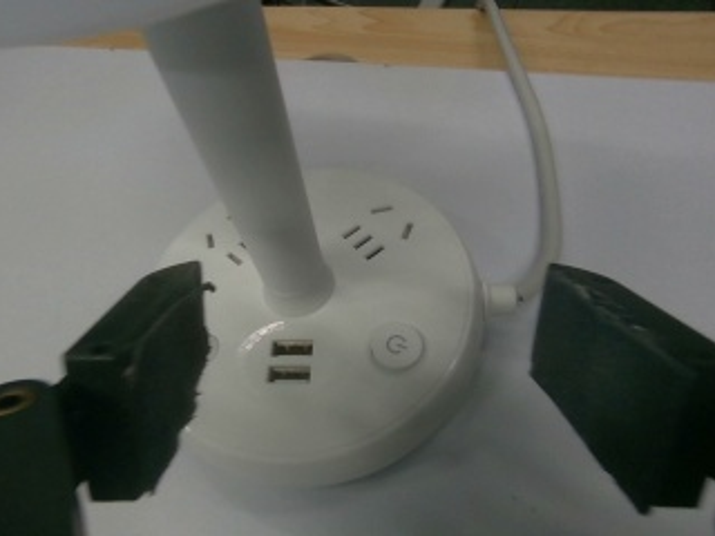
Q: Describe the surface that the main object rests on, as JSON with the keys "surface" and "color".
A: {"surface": "flat tabletop", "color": "white"}
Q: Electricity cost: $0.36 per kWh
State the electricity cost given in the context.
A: The electricity cost is $0.36 per kWh.
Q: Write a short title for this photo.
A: White power hub with USB ports
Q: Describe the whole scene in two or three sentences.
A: A round white base with power sockets, two USB ports and a power button sits on a white surface, with a white post rising from it and a pale cable leading away from its side. Dark gripper fingers reach in from the left and right edges. A strip of light wood runs along the back.
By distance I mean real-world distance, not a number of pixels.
Q: How distant is point (635, 367) from point (117, 83)?
A: My estimate is 13.1 in.
Q: What distance is point (21, 456) from the camera at?
A: Approximately 2.0 in.
Q: Do you think the round power button at (396, 345) or point (689, 99) is closer to the camera?
A: The round power button at (396, 345), it seems.
Q: Is the separation between point (396, 97) and the camera under 6.7 in? (yes/no)
A: no
